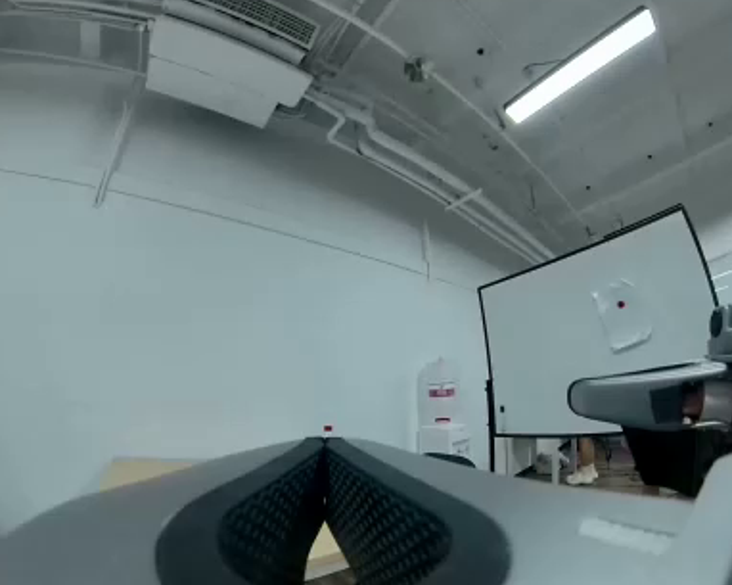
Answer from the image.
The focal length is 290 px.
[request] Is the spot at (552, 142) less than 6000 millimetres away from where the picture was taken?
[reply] Yes
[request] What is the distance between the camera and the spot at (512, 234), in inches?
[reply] 123.1 inches
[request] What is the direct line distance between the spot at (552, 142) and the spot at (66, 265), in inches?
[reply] 170.8 inches
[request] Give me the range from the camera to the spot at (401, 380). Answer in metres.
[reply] 2.049 metres
